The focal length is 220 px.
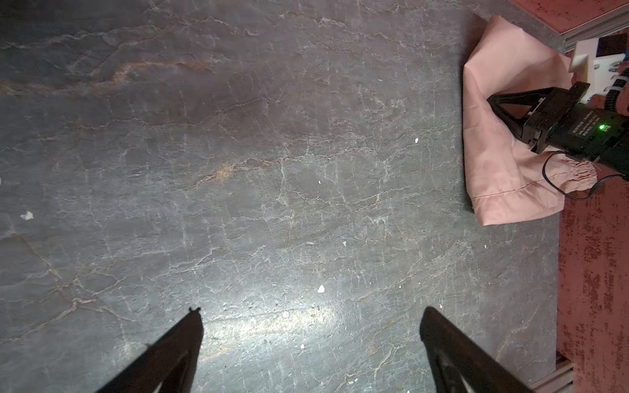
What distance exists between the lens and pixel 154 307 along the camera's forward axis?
0.20 metres

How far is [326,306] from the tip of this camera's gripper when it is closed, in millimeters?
194

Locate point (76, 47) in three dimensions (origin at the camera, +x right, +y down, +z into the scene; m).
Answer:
(-0.193, -0.113, 0.181)

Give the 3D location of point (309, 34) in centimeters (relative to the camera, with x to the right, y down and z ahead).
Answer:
(-0.4, -17.8, 26.1)

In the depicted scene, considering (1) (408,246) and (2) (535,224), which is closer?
(1) (408,246)

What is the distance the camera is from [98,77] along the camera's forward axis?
0.19 m

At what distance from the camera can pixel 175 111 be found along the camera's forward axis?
208 mm

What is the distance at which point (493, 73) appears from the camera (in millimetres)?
365

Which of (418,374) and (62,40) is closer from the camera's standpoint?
(62,40)

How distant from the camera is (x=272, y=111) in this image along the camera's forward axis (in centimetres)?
24.4

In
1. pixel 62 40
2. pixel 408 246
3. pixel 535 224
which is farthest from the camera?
pixel 535 224

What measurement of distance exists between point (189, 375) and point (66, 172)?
7.75 inches

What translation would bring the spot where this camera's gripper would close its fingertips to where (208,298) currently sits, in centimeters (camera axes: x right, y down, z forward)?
(-10.2, 4.5, 12.6)

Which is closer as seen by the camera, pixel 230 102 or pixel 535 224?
pixel 230 102

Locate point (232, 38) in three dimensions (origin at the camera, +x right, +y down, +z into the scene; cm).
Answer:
(-8.3, -15.1, 22.8)

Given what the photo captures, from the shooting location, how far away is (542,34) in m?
0.47

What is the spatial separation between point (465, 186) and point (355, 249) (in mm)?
233

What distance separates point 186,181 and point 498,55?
0.48 metres

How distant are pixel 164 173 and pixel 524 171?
0.55 metres

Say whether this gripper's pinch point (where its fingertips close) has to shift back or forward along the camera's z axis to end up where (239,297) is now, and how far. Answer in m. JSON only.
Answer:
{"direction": "forward", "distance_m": 0.137}

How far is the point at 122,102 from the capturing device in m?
0.19

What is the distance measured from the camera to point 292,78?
25.4cm

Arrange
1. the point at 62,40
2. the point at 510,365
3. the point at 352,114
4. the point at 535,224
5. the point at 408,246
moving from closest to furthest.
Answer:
1. the point at 62,40
2. the point at 352,114
3. the point at 408,246
4. the point at 510,365
5. the point at 535,224

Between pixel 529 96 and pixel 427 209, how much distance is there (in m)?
0.22

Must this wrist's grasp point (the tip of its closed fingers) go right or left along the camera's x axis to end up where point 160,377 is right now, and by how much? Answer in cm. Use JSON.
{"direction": "left", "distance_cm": 4.6}

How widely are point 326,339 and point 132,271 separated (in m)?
0.22

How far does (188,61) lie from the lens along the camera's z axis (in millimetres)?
213
